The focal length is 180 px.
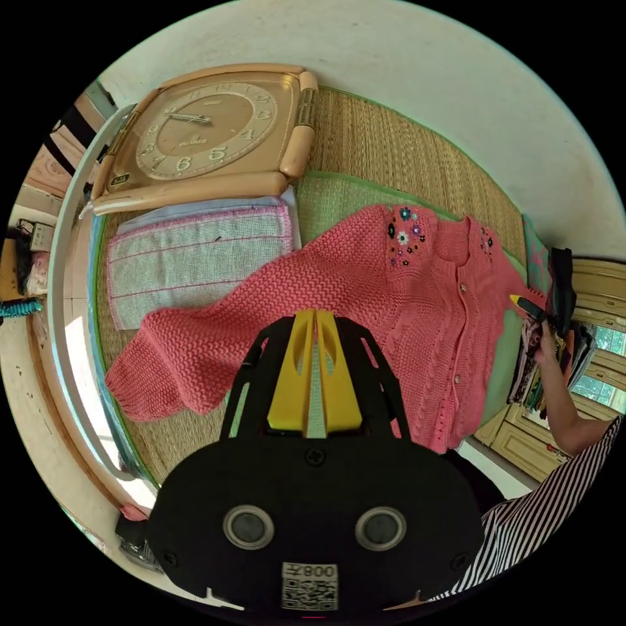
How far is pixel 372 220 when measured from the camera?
0.590 feet

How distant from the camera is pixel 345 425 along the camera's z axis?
6.1cm

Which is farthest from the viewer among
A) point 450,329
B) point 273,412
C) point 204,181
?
point 450,329

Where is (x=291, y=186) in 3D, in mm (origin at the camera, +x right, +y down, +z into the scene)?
(-27, -151, 179)

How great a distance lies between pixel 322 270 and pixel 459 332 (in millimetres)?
272

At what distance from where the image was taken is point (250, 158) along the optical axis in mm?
147

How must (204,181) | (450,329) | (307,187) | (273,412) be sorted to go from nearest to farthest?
(273,412) → (204,181) → (307,187) → (450,329)

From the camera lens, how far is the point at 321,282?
0.168 meters

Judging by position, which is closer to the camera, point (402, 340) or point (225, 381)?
point (225, 381)

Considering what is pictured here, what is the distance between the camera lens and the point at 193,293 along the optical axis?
16.6cm

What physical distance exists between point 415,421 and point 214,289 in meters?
0.376

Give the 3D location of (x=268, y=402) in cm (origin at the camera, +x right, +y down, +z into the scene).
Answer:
(-1.8, 3.3, 6.7)

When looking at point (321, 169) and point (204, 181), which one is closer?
point (204, 181)

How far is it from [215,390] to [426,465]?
0.176 m

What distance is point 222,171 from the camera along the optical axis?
0.469ft

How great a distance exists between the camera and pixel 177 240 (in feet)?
0.502

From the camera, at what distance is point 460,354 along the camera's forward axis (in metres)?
0.283

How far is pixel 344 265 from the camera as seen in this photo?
0.184m

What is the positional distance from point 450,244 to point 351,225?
0.193 metres

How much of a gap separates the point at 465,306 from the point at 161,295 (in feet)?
1.415

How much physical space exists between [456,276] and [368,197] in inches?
7.71

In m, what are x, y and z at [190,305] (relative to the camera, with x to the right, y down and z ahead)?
(-0.131, -0.014, 0.167)
